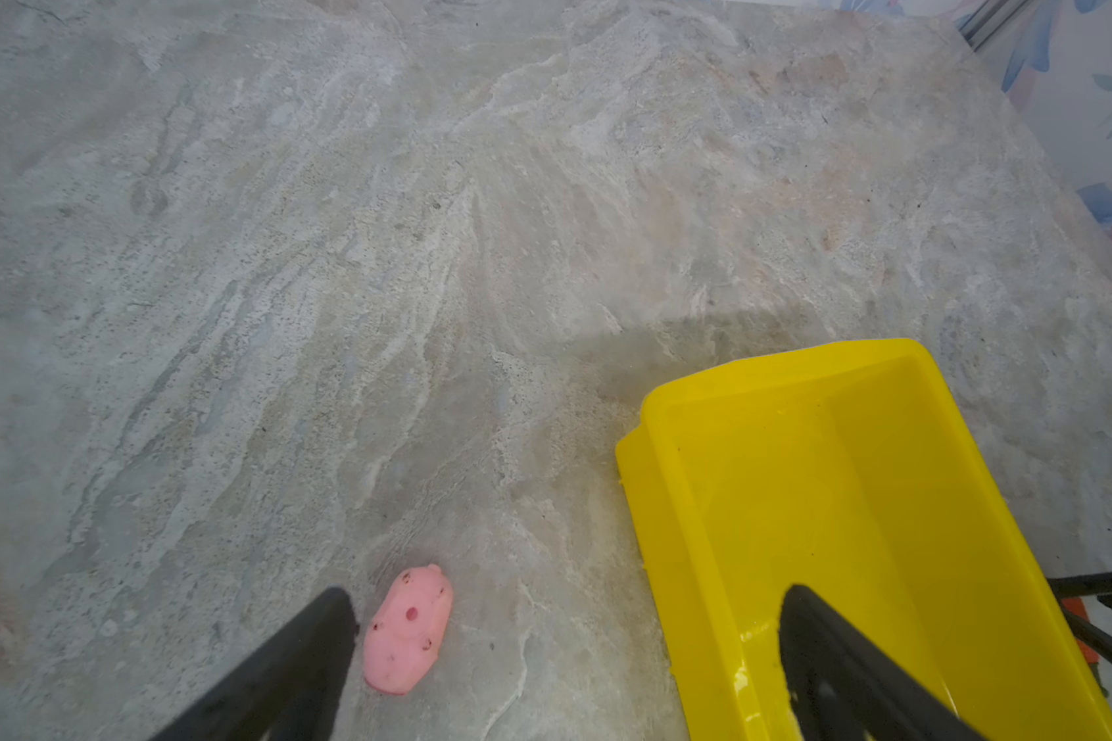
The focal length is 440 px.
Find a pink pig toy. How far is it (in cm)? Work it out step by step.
Pixel: (408, 629)
Opposite edges: (373, 618), (443, 639)
Size in pixels = √((443 - 373)² + (639 - 618)²) = 73 px
Real size ≈ 3.0 cm
Depth = focal length · real size / size in pixels = 440 · 3.0 / 73 = 18.1 cm
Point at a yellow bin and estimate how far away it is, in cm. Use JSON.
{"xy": [834, 498], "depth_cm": 27.5}
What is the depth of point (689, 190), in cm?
34.5
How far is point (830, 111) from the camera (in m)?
0.424
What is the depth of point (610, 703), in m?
0.212
